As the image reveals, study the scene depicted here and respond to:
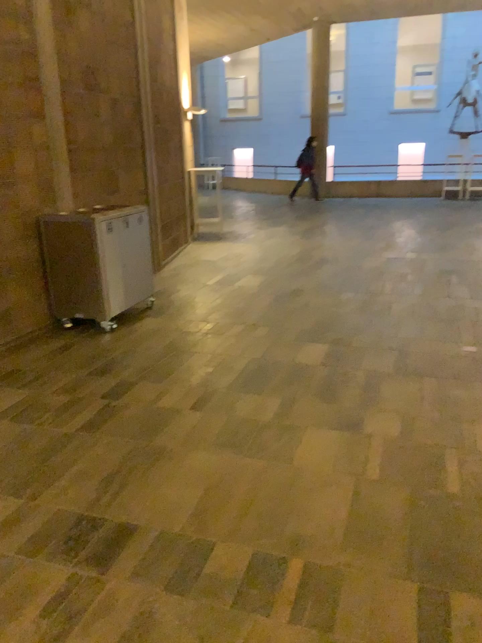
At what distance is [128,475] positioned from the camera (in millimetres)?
2631

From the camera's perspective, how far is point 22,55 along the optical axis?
436 centimetres

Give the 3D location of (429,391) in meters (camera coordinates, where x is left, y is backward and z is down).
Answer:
(-1.22, -3.44, 0.50)

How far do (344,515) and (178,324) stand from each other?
2.91 m

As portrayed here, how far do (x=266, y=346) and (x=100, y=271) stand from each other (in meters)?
1.56

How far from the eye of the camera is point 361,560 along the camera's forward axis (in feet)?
6.72

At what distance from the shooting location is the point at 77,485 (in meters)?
2.57

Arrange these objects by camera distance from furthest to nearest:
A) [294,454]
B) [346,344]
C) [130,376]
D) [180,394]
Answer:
[346,344] > [130,376] > [180,394] > [294,454]

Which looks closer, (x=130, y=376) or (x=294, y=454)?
(x=294, y=454)

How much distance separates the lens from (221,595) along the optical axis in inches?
74.8

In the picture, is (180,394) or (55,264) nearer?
(180,394)

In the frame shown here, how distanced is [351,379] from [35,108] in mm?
3452

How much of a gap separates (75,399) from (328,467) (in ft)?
5.65

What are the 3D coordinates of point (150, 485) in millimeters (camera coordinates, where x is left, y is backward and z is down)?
(425, -2543, 811)

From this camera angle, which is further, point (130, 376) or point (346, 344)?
point (346, 344)

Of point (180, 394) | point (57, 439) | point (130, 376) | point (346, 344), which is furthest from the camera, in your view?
point (346, 344)

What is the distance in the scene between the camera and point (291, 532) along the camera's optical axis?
2.21 m

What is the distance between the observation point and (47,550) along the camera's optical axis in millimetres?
2143

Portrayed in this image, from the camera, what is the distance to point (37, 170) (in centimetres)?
467

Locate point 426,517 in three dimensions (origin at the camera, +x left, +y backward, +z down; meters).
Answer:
(-0.80, -2.27, 0.86)

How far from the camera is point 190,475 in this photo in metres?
2.62

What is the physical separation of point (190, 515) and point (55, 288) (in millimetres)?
2941

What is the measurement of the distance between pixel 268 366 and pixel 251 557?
1.91 meters
